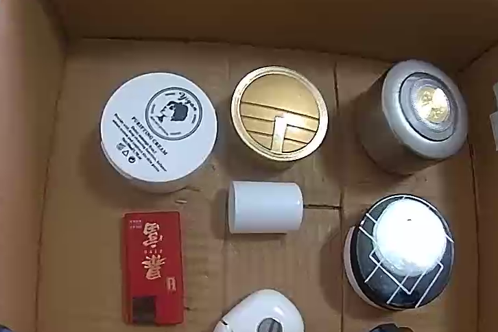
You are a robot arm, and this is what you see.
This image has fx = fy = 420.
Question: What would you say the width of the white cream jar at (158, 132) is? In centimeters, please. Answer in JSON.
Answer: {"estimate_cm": 6.8}

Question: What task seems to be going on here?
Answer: A robot or hand-held gripper may be about to pick small items out of a cardboard box.

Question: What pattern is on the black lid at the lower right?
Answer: Crisscrossing white lines

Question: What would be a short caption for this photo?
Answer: Small containers in a cardboard box

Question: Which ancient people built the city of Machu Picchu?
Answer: The Inca built Machu Picchu in the 15th century.

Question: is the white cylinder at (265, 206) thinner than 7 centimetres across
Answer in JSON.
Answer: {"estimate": true}

